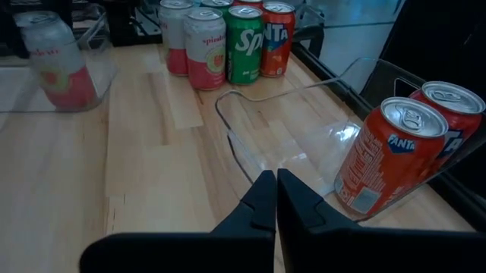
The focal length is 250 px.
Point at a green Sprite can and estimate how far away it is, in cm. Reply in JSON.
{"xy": [245, 21], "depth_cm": 37.8}
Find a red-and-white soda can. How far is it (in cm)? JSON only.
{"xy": [205, 26], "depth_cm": 36.0}
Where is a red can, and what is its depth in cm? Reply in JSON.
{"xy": [458, 103], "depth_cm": 23.1}
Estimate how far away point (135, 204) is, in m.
0.274
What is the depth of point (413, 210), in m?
0.289
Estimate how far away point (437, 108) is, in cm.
22.8
